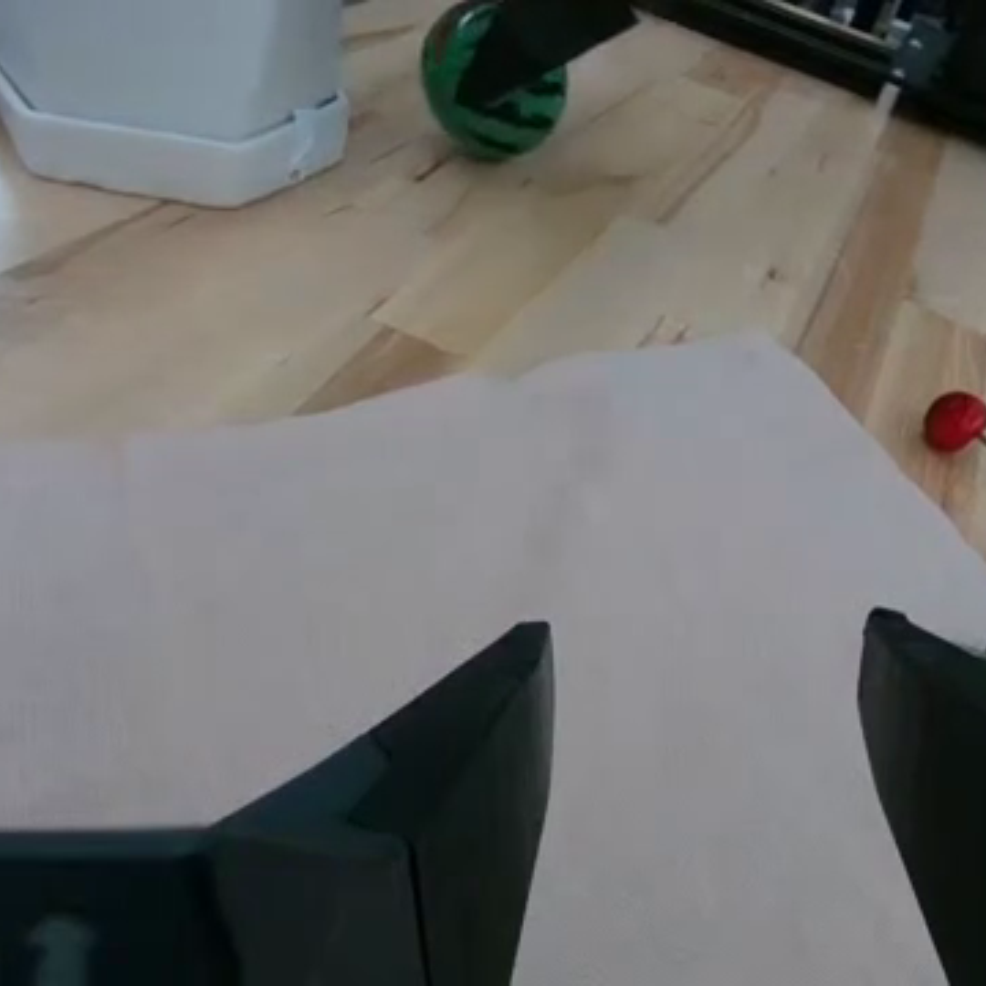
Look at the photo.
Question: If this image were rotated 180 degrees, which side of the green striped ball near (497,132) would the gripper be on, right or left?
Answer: left

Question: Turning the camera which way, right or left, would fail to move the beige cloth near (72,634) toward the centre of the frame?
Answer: right

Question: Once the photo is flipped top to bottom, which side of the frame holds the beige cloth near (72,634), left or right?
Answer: left

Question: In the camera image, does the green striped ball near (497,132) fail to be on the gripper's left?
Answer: no

